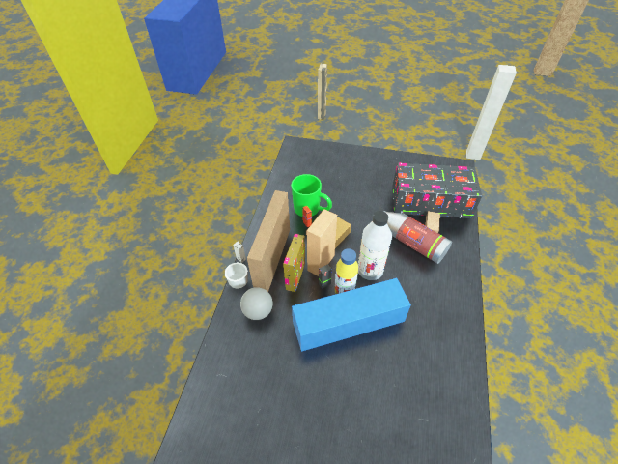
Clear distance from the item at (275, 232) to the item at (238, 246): 2 in
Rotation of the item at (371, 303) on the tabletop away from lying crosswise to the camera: 17 degrees
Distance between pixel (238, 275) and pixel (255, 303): 5 in
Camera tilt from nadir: 39 degrees
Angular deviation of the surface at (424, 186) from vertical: 90 degrees
